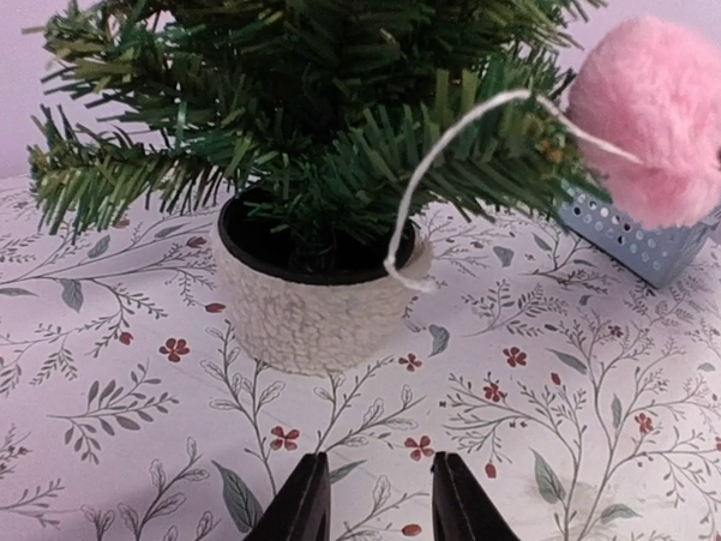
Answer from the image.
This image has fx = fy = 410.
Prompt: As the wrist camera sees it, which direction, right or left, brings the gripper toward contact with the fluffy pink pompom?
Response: right

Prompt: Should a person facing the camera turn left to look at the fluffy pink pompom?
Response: yes

